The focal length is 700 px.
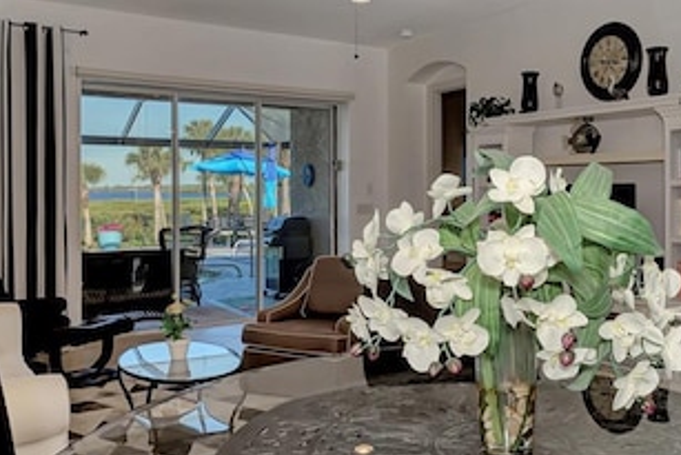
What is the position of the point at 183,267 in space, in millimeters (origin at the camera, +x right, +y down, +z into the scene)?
(-1349, 339, 6501)

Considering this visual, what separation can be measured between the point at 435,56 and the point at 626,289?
5.24 m

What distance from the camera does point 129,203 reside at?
6.27 meters

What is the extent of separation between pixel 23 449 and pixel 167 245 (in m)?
3.91

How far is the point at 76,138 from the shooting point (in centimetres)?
582

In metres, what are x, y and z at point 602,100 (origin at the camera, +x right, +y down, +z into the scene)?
(1.77, -0.85, 4.49)

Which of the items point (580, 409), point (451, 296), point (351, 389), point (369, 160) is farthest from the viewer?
point (369, 160)

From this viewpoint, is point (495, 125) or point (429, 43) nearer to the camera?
point (495, 125)

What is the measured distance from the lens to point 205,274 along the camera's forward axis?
667 cm

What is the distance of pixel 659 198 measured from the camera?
4.27m

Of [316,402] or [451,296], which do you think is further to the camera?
[316,402]

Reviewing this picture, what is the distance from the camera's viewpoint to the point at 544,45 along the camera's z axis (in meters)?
5.01

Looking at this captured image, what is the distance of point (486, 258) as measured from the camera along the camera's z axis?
1.11 metres

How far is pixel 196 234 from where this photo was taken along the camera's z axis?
21.5 ft

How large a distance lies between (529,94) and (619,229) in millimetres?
4076

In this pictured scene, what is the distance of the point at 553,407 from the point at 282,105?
541cm

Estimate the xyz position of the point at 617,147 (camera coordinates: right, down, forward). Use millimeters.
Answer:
(1895, -543, 4549)

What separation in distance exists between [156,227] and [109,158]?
69 centimetres

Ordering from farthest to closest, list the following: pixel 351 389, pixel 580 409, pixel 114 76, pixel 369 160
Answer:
1. pixel 369 160
2. pixel 114 76
3. pixel 351 389
4. pixel 580 409

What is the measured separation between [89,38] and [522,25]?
11.1ft

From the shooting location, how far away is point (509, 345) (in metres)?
1.22

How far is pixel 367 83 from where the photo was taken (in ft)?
22.7

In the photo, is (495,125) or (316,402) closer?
(316,402)
